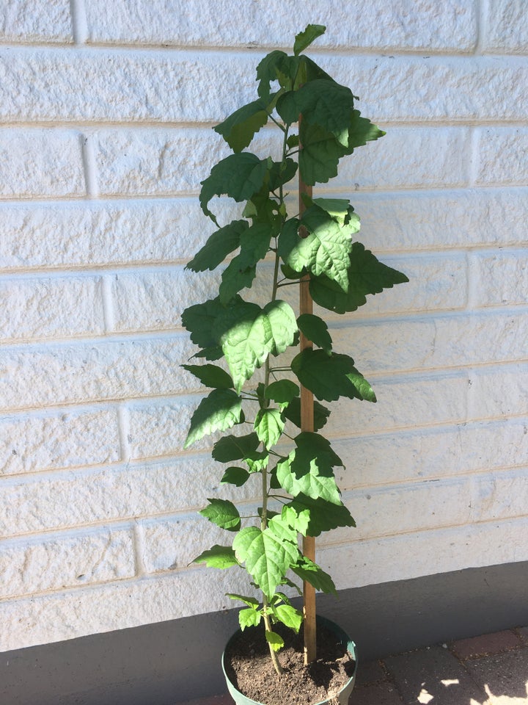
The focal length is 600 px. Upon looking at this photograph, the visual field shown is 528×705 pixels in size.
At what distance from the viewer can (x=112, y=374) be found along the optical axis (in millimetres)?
1398

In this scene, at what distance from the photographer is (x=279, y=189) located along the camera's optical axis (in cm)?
125

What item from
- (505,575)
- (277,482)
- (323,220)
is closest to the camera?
(323,220)

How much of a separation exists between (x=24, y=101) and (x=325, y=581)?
1.19m

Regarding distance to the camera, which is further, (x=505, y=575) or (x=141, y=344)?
(x=505, y=575)

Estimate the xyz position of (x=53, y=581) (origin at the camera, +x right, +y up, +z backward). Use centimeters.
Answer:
(-51, -56, -146)

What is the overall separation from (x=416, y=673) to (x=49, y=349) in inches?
51.9

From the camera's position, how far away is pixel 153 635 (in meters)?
1.55

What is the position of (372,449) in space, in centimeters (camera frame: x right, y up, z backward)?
(29, -25, -158)

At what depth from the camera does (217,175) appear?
108 cm

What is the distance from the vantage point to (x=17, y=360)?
1354mm

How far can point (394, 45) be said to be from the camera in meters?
1.40

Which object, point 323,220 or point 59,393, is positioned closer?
point 323,220

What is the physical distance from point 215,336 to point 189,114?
1.89ft

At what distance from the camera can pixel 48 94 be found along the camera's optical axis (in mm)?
1267

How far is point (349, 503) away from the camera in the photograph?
1.60 metres

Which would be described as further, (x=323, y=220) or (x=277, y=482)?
(x=277, y=482)

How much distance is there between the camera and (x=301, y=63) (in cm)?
105

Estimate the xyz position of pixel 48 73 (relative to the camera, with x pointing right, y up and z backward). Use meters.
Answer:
(-0.45, 0.58, -1.26)

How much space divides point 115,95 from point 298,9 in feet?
1.47

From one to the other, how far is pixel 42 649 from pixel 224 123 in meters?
1.31

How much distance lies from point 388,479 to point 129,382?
0.73 m

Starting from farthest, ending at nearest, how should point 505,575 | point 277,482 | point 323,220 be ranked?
point 505,575
point 277,482
point 323,220
